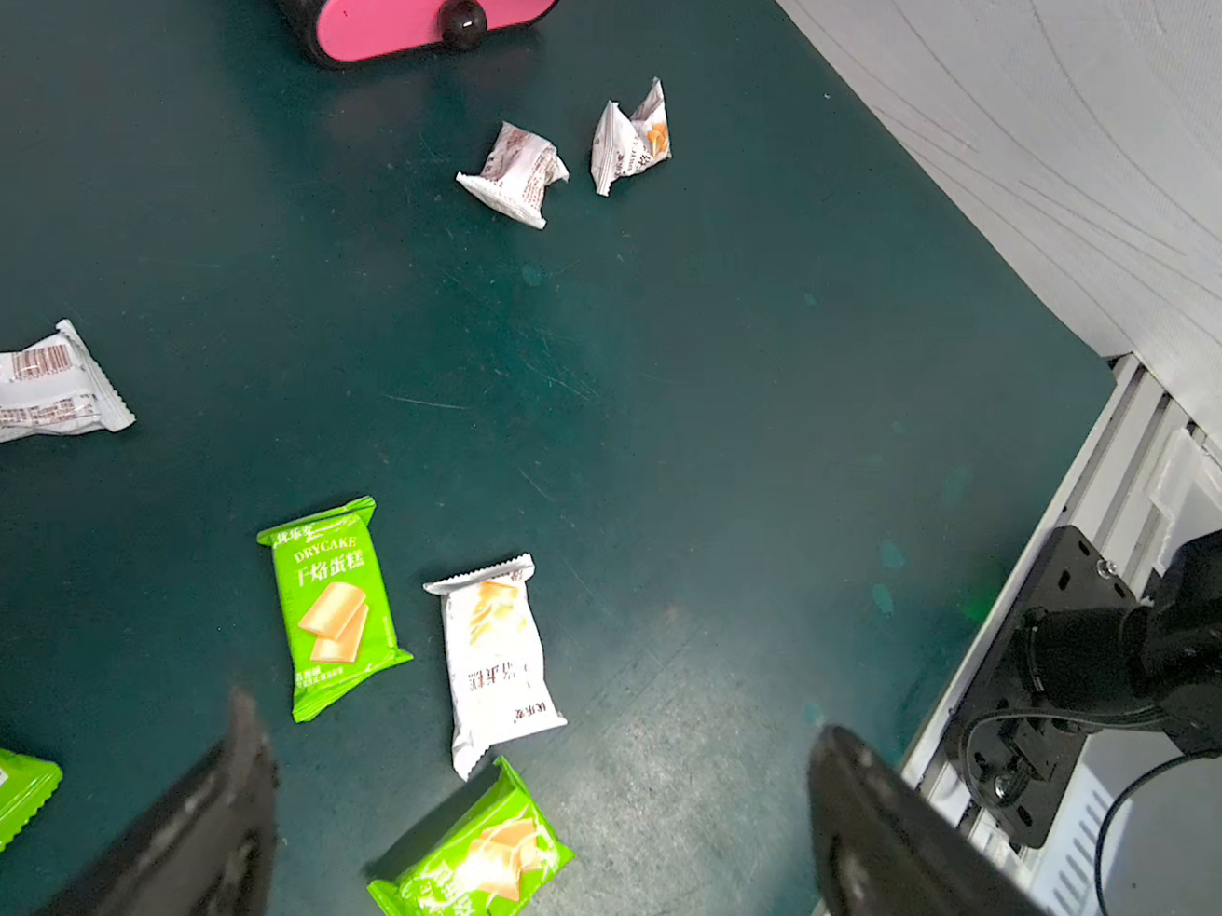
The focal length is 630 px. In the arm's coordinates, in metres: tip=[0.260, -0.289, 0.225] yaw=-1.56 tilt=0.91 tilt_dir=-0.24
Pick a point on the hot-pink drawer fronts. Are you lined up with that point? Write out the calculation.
Hot-pink drawer fronts: at (377, 8)
Spot straight below the gripper: (401, 716)
Error right in the picture ~ -0.049 m
Error up in the picture ~ 0.349 m
Picture right, in the arm's axes = (cos(yaw), sin(yaw)) = (cos(-1.56), sin(-1.56)) = (0.011, -1.000)
Picture up, in the arm's axes = (-sin(yaw), cos(yaw)) = (1.000, 0.011)
Move = error right * picture right + error up * picture up = -0.049 * (0.011, -1.000) + 0.349 * (1.000, 0.011) = (0.348, 0.053) m
New position = tip + move = (0.260, -0.289) + (0.348, 0.053) = (0.608, -0.236) m
Length of the move = sqrt(0.348**2 + 0.053**2) = 0.352 m
Lined up (within 0.02 m)? 0.352 >= 0.02, so no
